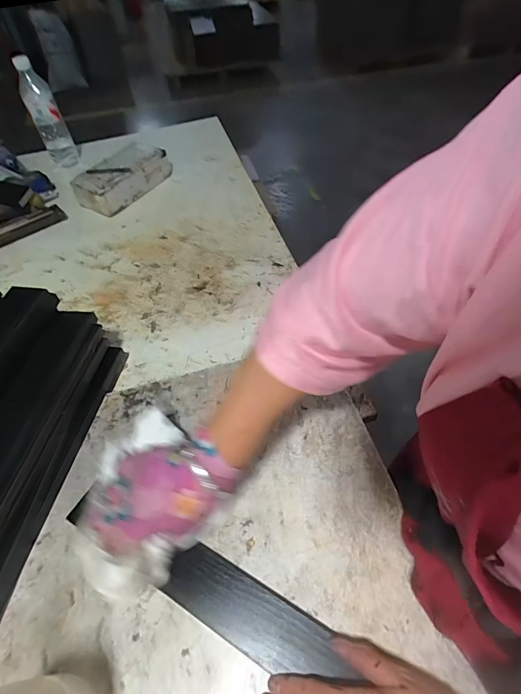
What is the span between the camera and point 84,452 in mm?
459

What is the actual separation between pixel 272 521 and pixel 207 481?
10.8cm

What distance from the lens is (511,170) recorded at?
0.174m

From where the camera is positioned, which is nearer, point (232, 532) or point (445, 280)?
point (445, 280)

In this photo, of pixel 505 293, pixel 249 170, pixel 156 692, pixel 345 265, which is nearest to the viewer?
pixel 505 293

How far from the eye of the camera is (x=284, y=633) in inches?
13.15

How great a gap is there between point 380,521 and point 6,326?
490 mm

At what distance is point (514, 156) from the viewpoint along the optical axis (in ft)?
0.564

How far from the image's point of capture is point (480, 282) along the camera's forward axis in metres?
0.198

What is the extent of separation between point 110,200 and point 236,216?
0.279 meters

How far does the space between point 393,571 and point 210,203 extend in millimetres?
726

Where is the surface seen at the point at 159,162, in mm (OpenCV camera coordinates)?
(-243, -442, 890)

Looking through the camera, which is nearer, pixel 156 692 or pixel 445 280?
pixel 445 280

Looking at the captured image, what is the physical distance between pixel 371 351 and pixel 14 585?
42.1cm

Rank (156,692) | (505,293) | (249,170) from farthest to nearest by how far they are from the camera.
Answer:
1. (249,170)
2. (156,692)
3. (505,293)

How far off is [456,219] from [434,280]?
3.7 cm

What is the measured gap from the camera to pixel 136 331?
1.996ft

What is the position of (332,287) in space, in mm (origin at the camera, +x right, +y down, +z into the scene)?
(56, -46, 289)

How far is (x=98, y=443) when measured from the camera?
0.469 metres

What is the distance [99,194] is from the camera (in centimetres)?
79.5

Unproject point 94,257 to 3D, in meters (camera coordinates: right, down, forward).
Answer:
(-0.331, -0.178, 0.741)

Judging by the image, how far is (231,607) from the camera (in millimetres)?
347

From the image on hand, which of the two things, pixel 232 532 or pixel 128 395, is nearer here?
pixel 232 532
